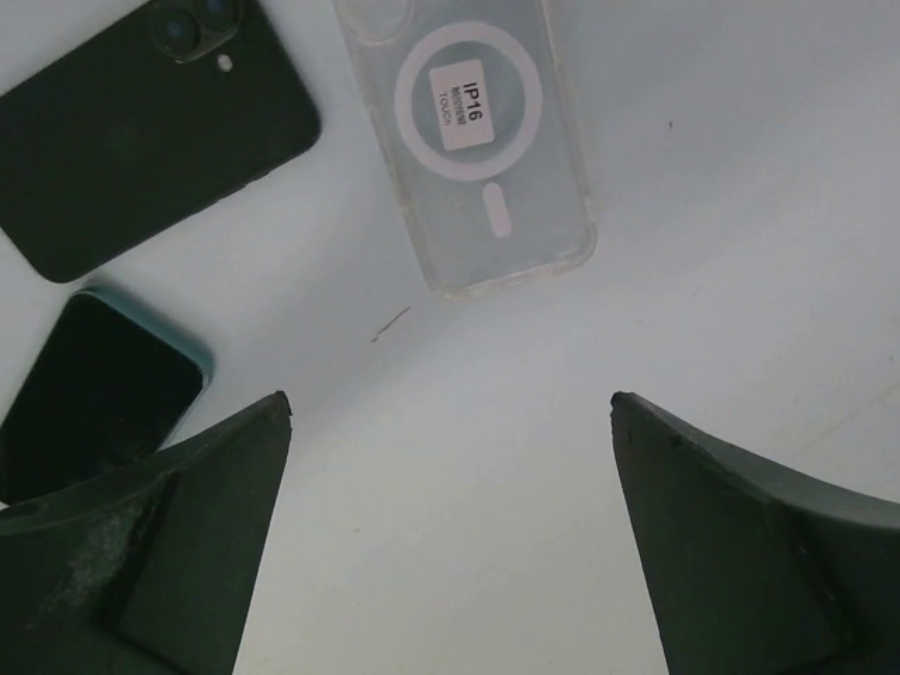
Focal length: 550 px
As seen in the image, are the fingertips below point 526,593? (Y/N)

N.

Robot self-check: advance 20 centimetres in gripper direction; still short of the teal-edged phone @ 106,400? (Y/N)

N

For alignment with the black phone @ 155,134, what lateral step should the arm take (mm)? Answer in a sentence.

To line the gripper up with the black phone @ 155,134, it needs to move 118 millimetres to the left.

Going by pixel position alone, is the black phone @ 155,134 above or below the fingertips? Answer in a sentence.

The black phone @ 155,134 appears above the fingertips in the camera image.

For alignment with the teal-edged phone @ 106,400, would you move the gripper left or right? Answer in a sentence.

In this image, the teal-edged phone @ 106,400 sits on the gripper's left.

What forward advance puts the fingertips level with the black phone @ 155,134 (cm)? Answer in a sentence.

For the fingertips to be even with the black phone @ 155,134, the arm must advance 12.3 centimetres.

